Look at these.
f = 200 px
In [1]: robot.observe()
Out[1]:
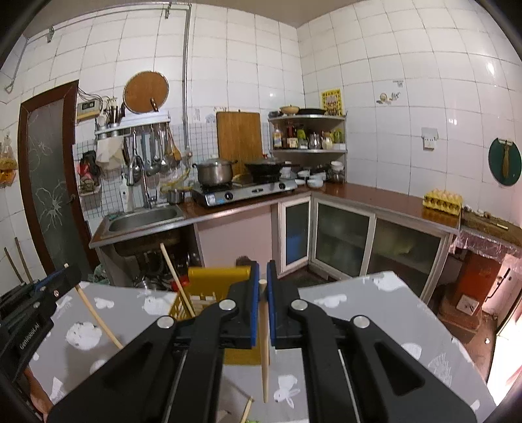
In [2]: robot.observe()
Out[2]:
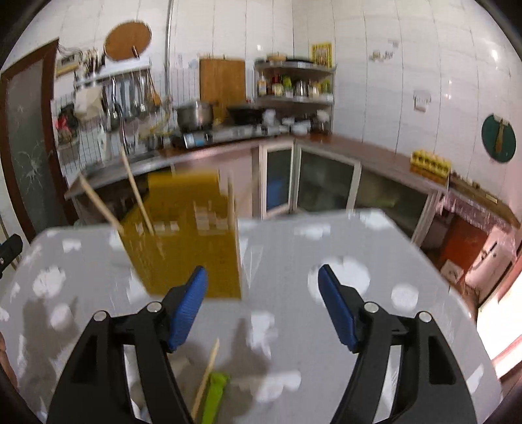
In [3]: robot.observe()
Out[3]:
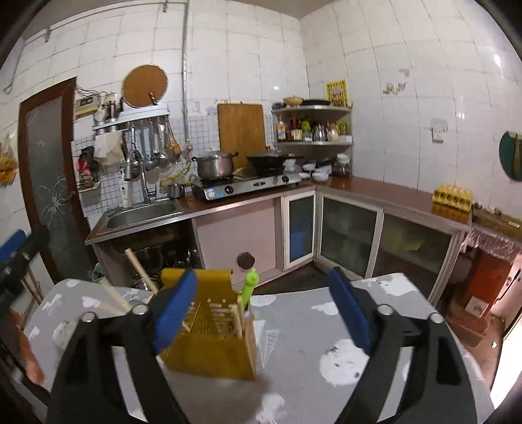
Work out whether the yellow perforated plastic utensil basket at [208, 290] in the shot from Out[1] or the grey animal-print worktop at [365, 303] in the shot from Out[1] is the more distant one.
The grey animal-print worktop.
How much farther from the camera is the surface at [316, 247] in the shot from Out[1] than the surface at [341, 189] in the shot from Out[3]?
358 mm.
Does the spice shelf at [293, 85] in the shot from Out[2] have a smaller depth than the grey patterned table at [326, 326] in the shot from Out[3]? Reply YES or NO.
NO.
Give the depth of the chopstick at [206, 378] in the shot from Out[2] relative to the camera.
167 mm.
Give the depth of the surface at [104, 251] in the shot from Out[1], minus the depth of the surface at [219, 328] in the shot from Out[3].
546 mm.
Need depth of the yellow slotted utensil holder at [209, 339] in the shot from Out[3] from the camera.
195 mm.
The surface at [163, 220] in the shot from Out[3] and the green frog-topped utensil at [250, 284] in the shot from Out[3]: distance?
840 mm.
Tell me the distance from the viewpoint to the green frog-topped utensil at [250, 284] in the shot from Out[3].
244 mm.
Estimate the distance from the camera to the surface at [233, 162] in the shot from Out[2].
1260 mm.
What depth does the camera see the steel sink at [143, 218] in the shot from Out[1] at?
1124 mm.
